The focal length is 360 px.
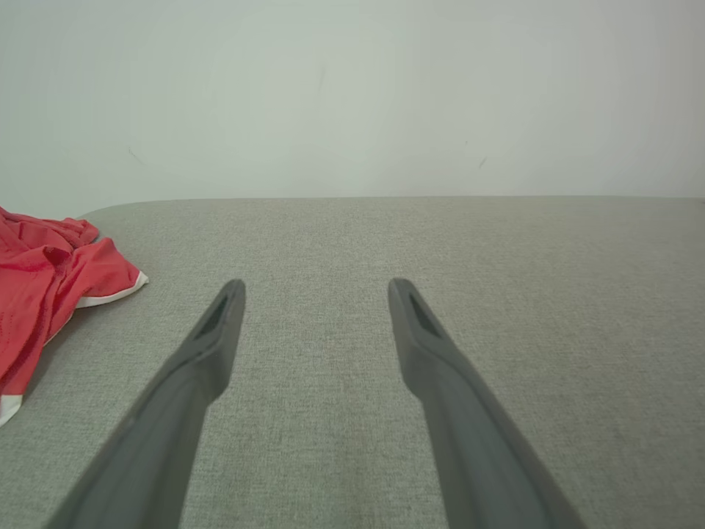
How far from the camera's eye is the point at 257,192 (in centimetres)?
61.0

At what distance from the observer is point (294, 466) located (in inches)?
6.65

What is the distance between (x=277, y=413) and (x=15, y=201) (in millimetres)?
730

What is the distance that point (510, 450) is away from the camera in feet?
0.20

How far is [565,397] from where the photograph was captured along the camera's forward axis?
20.8cm

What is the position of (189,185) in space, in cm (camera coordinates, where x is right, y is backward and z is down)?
(-28.7, -59.4, -14.0)

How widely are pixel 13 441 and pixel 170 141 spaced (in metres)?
0.51

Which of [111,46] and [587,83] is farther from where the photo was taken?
[587,83]

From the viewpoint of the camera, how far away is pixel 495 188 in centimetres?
64.5

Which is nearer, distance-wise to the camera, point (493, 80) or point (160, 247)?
point (160, 247)

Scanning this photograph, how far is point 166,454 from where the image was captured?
0.06 metres

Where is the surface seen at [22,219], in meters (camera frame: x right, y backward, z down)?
(-0.284, -0.267, -0.040)

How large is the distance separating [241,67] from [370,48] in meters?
0.19

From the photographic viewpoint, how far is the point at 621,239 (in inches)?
14.29

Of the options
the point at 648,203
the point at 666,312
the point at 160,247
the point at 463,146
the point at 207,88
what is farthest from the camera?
the point at 463,146

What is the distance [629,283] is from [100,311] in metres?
0.42

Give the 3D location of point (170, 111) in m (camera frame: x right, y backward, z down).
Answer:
(-0.291, -0.537, -0.246)

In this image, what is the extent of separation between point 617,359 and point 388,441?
158 millimetres

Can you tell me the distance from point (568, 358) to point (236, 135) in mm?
538

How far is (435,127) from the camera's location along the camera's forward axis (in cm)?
58.8

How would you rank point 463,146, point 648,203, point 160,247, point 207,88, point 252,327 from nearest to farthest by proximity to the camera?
1. point 252,327
2. point 160,247
3. point 648,203
4. point 207,88
5. point 463,146

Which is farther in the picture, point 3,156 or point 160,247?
point 3,156

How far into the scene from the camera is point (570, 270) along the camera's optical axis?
1.019 feet
